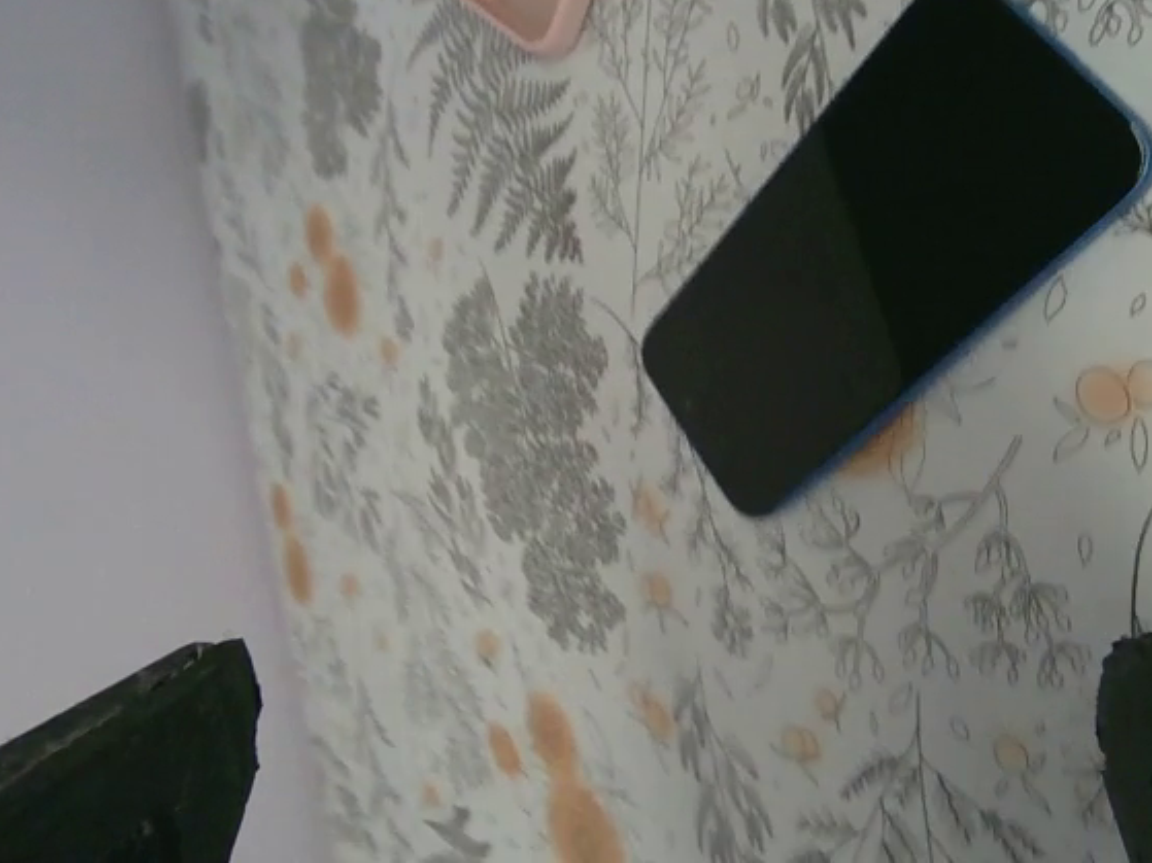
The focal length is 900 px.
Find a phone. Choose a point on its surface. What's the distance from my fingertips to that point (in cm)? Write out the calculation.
Where the fingertips would meet: at (674, 689), depth ≈ 9.5 cm
Phone: at (895, 246), depth ≈ 22.2 cm
Ahead = object depth − fingertip depth = 22.2 − 9.5 = 12.7 cm
Right of the fingertips ≈ 5.7 cm
Down from the fingertips ≈ -6.4 cm
Straight-line distance = √(ahead² + right² + down²) = √(12.7² + 5.7² + (-6.4)²) = 15.3 cm
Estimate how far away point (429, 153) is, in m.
0.384
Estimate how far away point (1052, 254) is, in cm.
19.6
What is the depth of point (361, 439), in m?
0.452
